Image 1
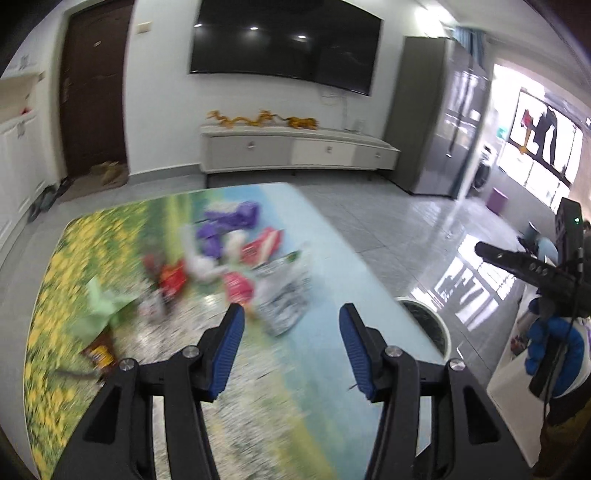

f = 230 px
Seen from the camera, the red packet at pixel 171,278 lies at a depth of 10.2 in.
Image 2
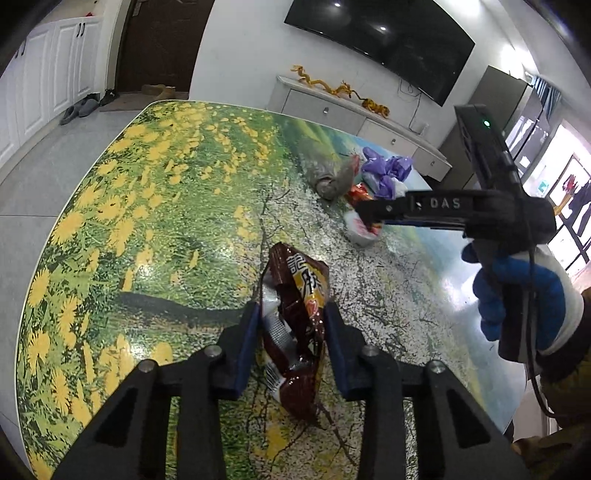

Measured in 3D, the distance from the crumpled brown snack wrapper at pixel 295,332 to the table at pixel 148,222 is 5.2 in.
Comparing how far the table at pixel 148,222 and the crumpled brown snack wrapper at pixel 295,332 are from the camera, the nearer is the crumpled brown snack wrapper.
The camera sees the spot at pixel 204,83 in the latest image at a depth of 47.8 in.
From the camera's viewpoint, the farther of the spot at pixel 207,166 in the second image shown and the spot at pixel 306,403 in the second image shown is the spot at pixel 207,166 in the second image shown.
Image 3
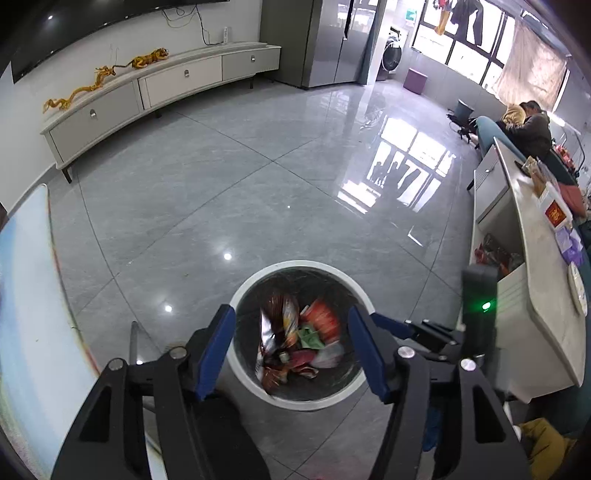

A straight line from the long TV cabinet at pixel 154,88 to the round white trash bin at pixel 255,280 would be 54.8 in long.
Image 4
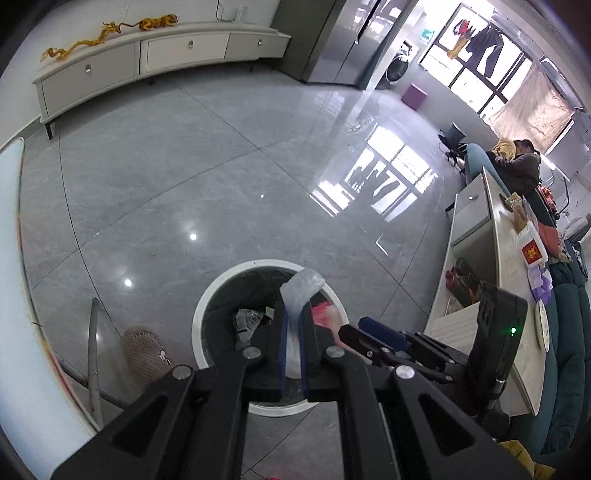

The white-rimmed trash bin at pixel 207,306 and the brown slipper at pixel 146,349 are 10.3 in apart.
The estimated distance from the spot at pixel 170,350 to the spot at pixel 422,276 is 38.9 in.
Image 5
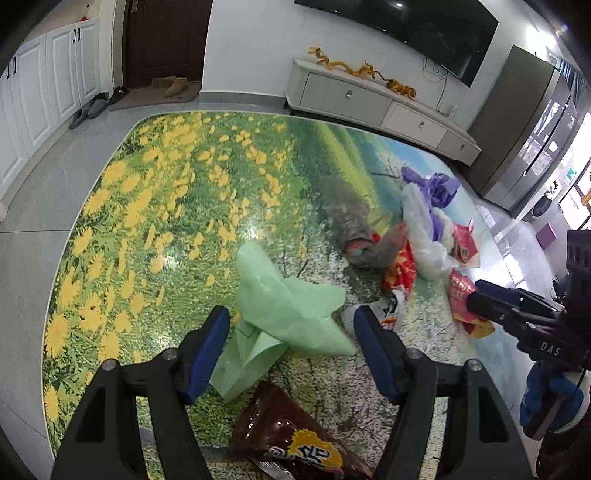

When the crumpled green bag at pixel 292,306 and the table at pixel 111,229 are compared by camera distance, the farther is the table.
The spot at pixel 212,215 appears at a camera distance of 7.0 in.
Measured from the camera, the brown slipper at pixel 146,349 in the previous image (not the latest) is 15.5 in away.
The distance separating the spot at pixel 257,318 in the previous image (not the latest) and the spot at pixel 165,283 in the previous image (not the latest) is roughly 11.0 in.
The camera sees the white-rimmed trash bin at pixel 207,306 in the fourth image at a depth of 12.1 in.
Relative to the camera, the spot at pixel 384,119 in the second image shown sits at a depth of 56.2 in.
